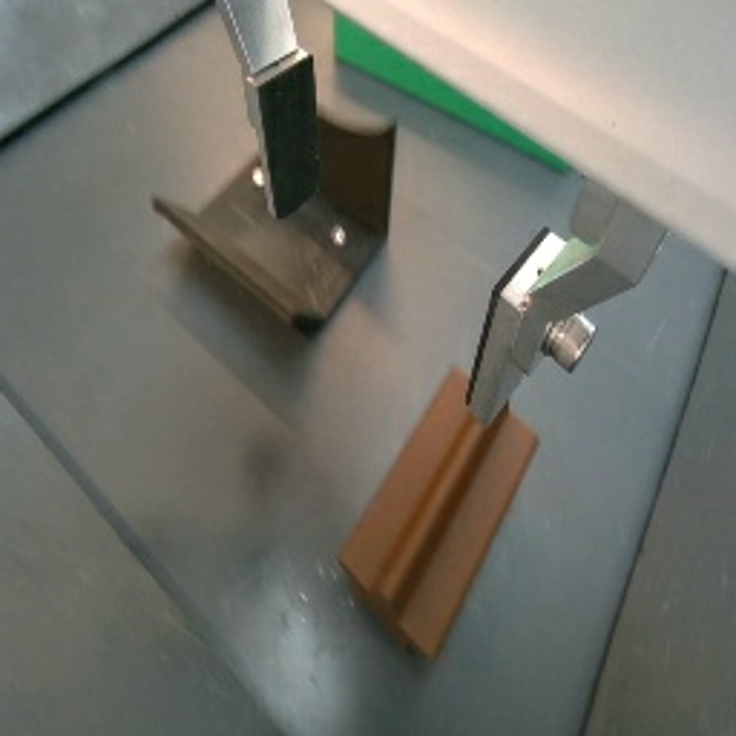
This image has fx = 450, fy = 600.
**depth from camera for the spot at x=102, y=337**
289 mm.

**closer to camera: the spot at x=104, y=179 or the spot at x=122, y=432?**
The spot at x=122, y=432 is closer to the camera.

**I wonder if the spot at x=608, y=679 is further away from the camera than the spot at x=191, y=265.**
No.

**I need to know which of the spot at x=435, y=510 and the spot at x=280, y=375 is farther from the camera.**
Probably the spot at x=280, y=375.

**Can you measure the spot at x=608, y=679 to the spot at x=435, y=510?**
About 103 mm.

